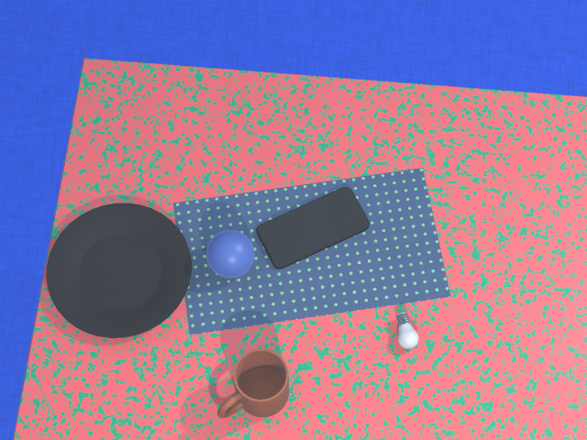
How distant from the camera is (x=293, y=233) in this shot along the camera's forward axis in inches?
69.34

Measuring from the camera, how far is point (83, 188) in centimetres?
180.1

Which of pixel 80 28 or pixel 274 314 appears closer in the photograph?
pixel 274 314

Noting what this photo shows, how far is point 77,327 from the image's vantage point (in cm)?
169.9

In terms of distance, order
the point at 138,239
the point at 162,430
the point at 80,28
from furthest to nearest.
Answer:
the point at 80,28 > the point at 138,239 > the point at 162,430

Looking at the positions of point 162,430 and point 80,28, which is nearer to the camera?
point 162,430

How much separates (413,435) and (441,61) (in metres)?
1.243

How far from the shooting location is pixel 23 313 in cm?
248.4

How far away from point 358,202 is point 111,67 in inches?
17.06

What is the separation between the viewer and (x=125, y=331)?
1698 millimetres

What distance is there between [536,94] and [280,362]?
1.902ft

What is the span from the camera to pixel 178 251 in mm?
1746

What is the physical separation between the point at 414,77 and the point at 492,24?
0.222 m

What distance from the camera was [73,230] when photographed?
175.9 centimetres

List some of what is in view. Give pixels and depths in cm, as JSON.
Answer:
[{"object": "phone", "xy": [312, 227], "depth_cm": 176.4}, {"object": "plate", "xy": [118, 270], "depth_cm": 174.5}]

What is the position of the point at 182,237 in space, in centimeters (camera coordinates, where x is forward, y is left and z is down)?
(175.2, 15.7, 2.5)

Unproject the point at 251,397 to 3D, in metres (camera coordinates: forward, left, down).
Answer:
(1.670, 0.056, 0.238)

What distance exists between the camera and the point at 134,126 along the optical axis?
6.040 feet
